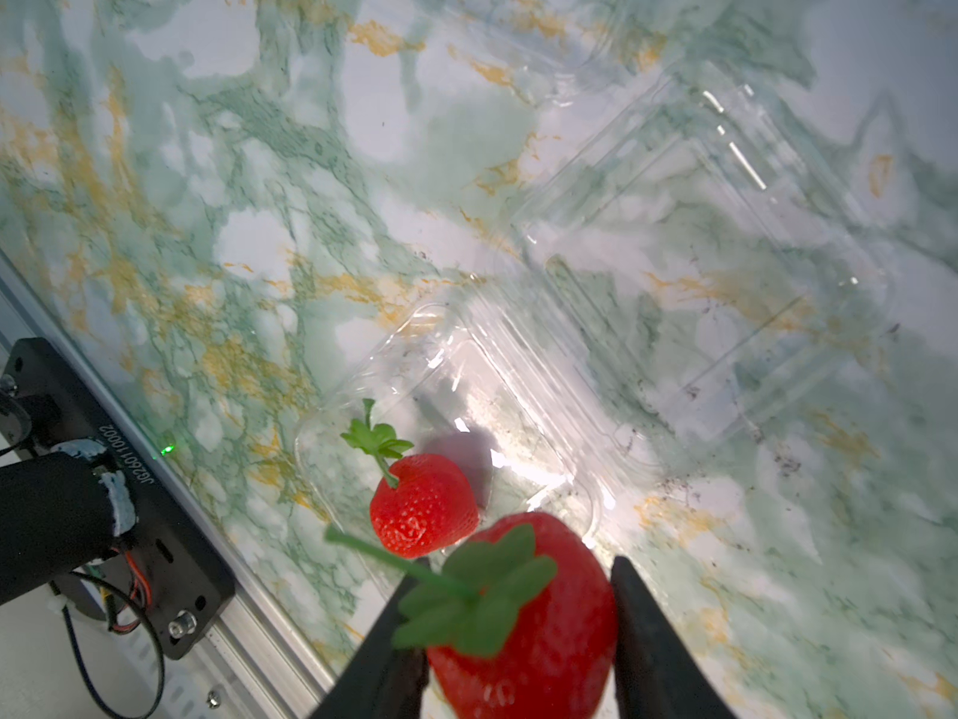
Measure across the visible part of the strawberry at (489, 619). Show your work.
True span ≈ 3.9 cm
Edge pixels: (403, 624), (615, 612)
Span in the image = sqrt((615 - 403)^2 + (624 - 612)^2) = 212 px
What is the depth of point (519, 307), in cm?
16.5
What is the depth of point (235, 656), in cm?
24.0
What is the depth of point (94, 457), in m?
0.23
